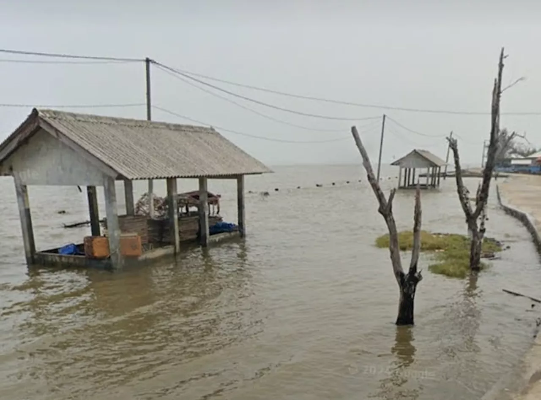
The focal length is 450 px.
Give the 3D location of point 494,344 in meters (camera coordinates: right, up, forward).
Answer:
(4.23, -2.72, 8.52)

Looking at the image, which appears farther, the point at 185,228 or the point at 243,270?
the point at 185,228

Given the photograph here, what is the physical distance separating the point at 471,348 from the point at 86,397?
21.9 feet

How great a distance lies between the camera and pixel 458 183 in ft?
44.8

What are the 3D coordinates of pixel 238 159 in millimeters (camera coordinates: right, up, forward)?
(-1391, 1764, 19406)

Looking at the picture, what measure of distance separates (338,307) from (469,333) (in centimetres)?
299

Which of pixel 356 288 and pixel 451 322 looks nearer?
pixel 451 322

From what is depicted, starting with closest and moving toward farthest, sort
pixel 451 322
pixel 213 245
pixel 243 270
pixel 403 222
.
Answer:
pixel 451 322 < pixel 243 270 < pixel 213 245 < pixel 403 222

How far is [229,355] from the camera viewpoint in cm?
818

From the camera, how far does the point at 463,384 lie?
7047 millimetres

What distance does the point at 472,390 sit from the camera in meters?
6.85

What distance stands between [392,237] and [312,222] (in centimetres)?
1801

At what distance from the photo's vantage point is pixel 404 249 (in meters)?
17.5

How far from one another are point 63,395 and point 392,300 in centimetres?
763

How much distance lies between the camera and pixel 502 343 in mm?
8539

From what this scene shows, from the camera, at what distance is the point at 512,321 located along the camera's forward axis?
9672 millimetres

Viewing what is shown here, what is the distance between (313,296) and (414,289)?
330cm

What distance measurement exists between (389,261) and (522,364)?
9156 mm

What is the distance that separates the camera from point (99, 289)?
1211cm

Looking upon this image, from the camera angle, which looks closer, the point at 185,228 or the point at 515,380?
the point at 515,380

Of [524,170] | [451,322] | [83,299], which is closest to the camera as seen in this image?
[451,322]

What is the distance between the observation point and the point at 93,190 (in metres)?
17.0

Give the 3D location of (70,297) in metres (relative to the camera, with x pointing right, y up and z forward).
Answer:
(-5.15, -2.52, 11.60)
